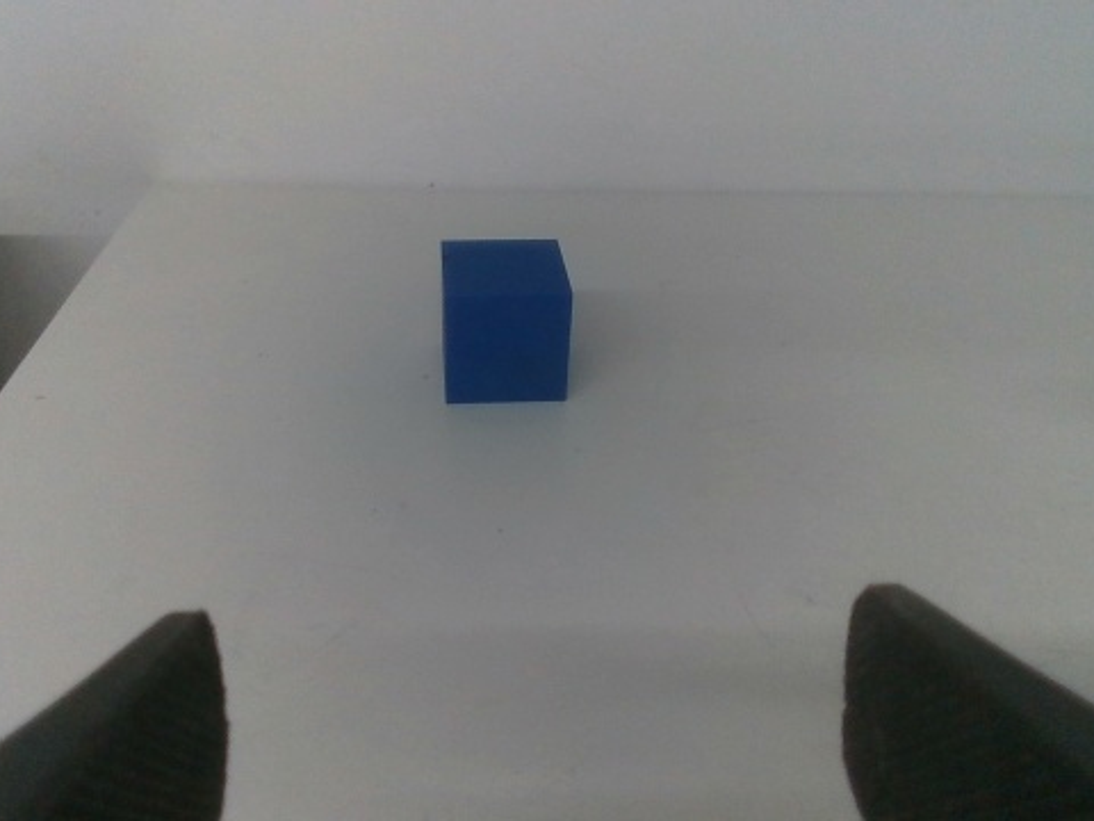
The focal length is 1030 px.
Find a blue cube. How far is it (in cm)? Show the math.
Location: (507, 286)
Edge pixels: (507, 240), (507, 400)
Apparent size = 400 - 240 = 160 px
True size: about 6.8 cm
Depth = focal length * true size / apparent size = 1030 * 6.8 / 160 = 43.8 cm
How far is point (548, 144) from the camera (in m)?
0.61
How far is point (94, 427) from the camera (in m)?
0.42
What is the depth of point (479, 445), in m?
0.41
